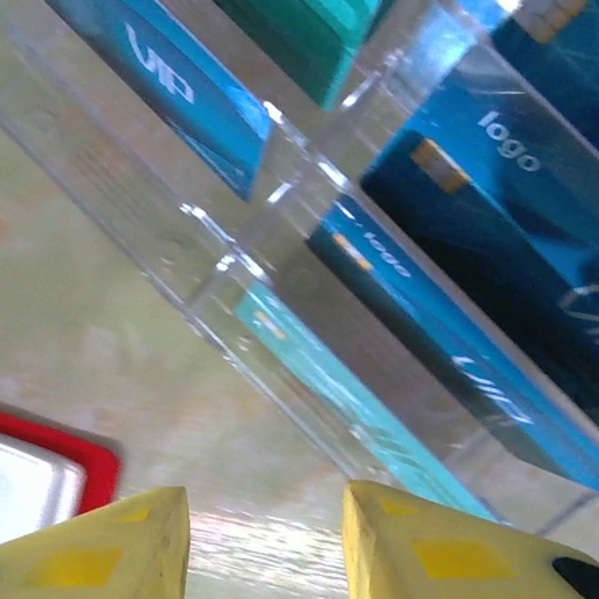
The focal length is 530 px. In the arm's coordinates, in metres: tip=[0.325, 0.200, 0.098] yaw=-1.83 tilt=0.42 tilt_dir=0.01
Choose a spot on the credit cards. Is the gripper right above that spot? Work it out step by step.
Credit cards: at (523, 288)
Where the gripper would land: (293, 402)
Error right in the picture ≈ 0.051 m
Error up in the picture ≈ 0.037 m
Picture right, in the arm's axes = (cos(yaw), sin(yaw)) = (cos(-1.83), sin(-1.83)) = (-0.256, -0.967)
Picture up, in the arm's axes = (-sin(yaw), cos(yaw)) = (0.967, -0.256)
Move = error right × picture right + error up × picture up = 0.051 × (-0.256, -0.967) + 0.037 × (0.967, -0.256) = (0.023, -0.059) m
New position = tip + move = (0.325, 0.200) + (0.023, -0.059) = (0.348, 0.141) m
Length of the move = √(0.023² + (-0.059)²) = 0.063 m
Lined up (within 0.02 m)? 0.063 ≥ 0.02, so no
